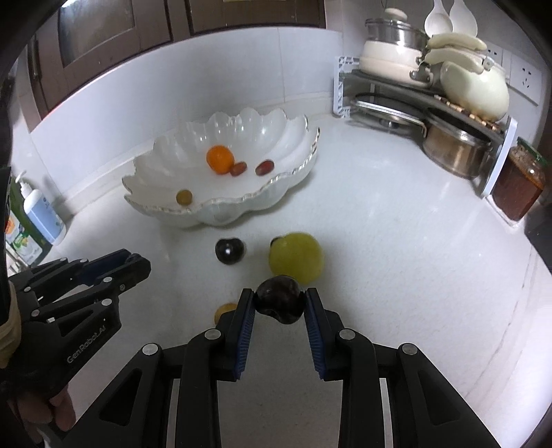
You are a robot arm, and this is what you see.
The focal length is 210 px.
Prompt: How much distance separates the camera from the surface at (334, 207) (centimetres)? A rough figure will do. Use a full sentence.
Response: The surface at (334, 207) lies at roughly 26 cm from the camera.

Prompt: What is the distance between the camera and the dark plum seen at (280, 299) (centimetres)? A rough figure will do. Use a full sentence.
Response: The image puts the dark plum seen at (280, 299) at a depth of 11 cm.

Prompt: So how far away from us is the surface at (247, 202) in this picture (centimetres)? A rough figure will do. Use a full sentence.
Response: The distance from the camera to the surface at (247, 202) is 20 cm.

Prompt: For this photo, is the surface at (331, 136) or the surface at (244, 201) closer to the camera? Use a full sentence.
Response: When the surface at (331, 136) and the surface at (244, 201) are compared by distance to the camera, the closer is the surface at (244, 201).

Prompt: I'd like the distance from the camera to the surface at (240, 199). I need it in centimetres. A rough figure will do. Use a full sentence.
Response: Seen from the camera, the surface at (240, 199) lies at a depth of 19 cm.

